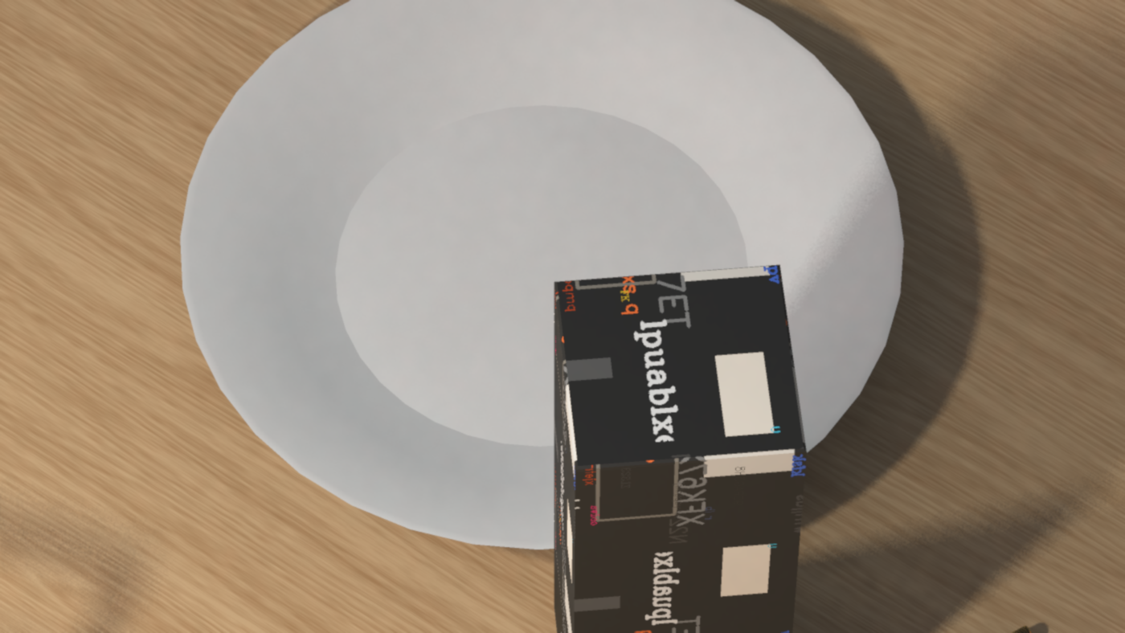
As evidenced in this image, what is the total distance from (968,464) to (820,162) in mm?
130

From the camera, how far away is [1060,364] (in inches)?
70.90

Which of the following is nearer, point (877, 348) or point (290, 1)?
point (877, 348)

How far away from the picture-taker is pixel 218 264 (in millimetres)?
1800

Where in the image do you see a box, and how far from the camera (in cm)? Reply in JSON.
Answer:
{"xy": [677, 454], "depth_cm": 154.2}

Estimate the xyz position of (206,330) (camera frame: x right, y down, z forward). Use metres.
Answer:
(-0.125, 0.005, 1.780)

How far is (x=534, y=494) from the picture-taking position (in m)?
1.755

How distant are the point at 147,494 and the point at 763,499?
0.293m

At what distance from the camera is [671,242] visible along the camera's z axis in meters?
1.825

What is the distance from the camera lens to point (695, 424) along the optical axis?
1.548 meters

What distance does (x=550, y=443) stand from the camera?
177.7cm

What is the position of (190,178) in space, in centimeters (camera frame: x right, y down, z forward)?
(-13.6, -5.0, 184.6)

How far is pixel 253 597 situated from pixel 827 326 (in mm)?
226

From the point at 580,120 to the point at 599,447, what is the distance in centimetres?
33.2

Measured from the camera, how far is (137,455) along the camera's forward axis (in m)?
1.779

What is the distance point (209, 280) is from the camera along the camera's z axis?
179.5 cm
